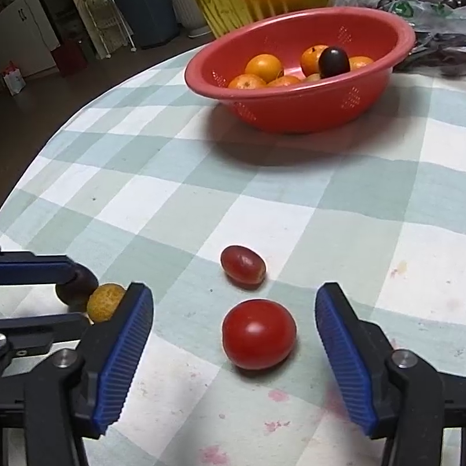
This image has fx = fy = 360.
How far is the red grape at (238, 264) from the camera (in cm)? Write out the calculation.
Actual size ≈ 2.7 cm
Endpoints: (220, 256), (265, 278)
Size in pixels = √((265 - 220)² + (278 - 256)²) = 50 px
Depth = focal length · actual size / size in pixels = 360 · 2.7 / 50 = 19.4 cm
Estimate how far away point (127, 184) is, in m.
0.293
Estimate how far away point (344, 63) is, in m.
0.236
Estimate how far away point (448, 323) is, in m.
0.132
